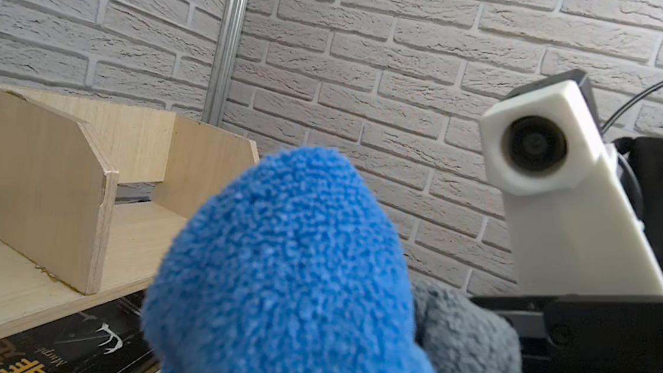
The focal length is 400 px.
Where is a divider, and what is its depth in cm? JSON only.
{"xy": [50, 175], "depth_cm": 30.1}
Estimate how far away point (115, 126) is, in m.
0.433
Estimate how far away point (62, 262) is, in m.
0.301
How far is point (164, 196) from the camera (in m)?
0.513
